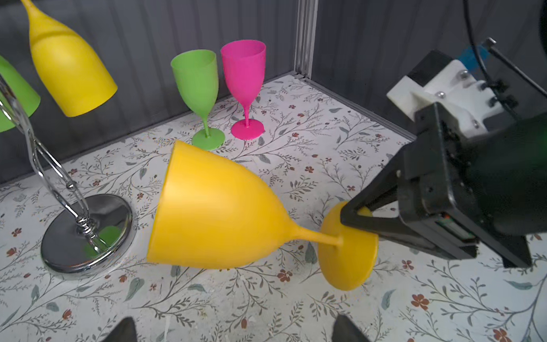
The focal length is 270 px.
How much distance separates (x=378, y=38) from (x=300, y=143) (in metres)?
0.291

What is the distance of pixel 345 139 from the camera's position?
0.581 m

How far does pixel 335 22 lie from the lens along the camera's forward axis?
2.359 ft

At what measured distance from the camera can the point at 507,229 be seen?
6.42 inches

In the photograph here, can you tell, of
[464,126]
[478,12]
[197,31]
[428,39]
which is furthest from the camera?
[197,31]

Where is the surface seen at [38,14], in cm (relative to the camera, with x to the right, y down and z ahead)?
(-28.3, -17.7, 28.7)

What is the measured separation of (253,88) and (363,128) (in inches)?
10.01

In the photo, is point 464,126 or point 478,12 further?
point 478,12

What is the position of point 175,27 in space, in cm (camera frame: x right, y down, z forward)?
(-22.1, -29.9, 58.0)

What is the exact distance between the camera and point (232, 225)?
17.1 centimetres

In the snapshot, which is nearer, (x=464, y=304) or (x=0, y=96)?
(x=0, y=96)

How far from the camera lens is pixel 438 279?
37.4cm

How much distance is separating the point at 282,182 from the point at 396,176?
285 mm

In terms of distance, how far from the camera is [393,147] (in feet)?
1.851

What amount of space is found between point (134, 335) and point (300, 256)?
1.061 ft

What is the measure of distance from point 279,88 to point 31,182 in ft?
2.020

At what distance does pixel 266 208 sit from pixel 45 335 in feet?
1.141

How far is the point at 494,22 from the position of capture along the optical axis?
0.483 m

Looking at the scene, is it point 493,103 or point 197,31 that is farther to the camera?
point 197,31

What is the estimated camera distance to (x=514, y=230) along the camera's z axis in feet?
0.529

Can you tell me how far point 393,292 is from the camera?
36.0cm

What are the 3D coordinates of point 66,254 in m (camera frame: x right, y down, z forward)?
(-0.306, 0.116, 0.351)

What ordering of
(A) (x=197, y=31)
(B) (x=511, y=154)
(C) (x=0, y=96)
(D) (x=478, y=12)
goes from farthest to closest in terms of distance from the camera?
(A) (x=197, y=31) > (D) (x=478, y=12) > (C) (x=0, y=96) > (B) (x=511, y=154)
